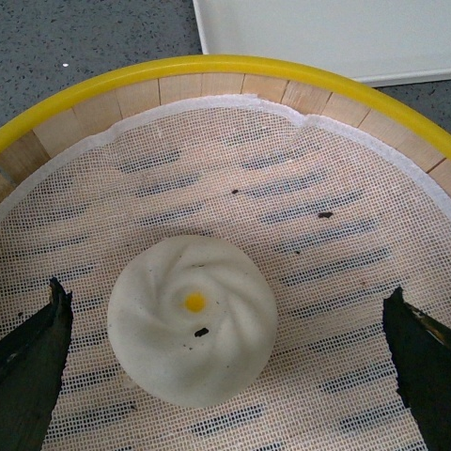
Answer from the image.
In which direction, right or left, would the white tray at (x=380, y=42) travel across the frame if it were taken away from the middle?
=> Right
Suppose a robot drags the white tray at (x=380, y=42) a little to the right. Relative to the image, is that toward the centre or away from the centre?
=> Away from the centre
Where should a robot be, left or right of the yellow-rimmed wooden steamer basket at (x=450, y=176), to push it away from the side edge of the picture it's nearest?
=> Right
